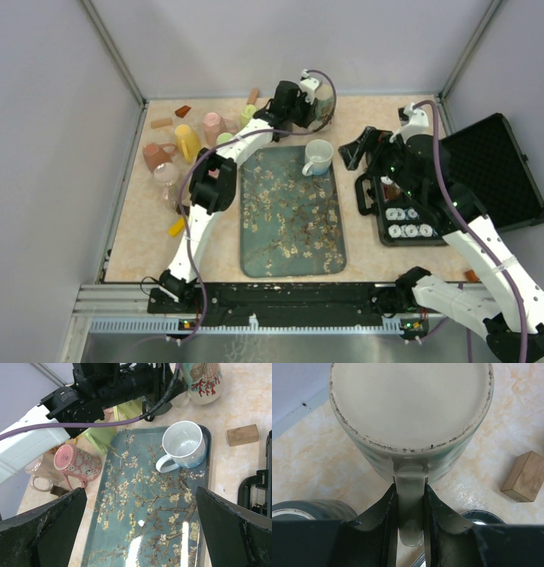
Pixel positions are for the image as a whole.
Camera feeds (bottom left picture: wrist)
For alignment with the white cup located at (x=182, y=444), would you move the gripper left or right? Right, judging by the image.
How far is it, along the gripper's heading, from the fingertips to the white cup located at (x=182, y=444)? Close to 10.6 in.
